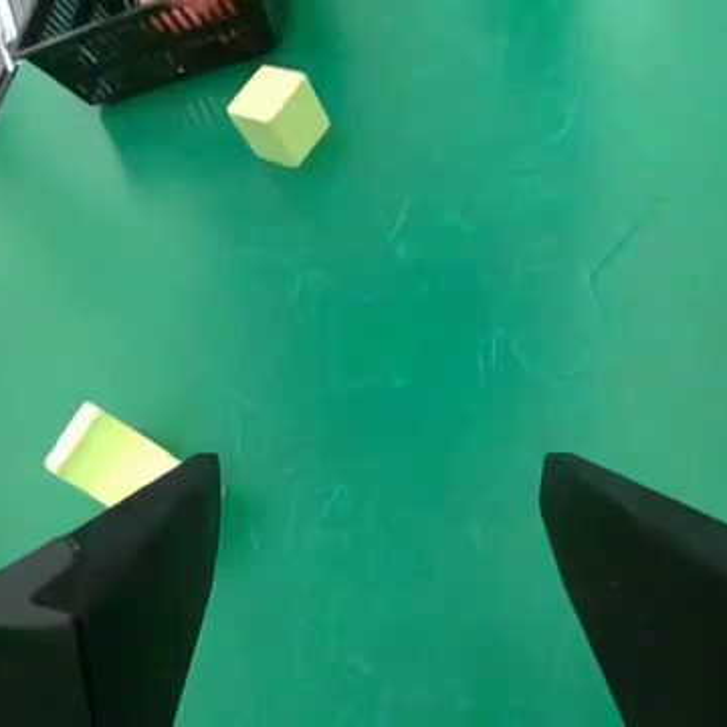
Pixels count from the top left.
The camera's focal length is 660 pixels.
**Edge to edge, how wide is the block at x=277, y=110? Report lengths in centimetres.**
4.0

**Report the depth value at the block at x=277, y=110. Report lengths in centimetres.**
28.2

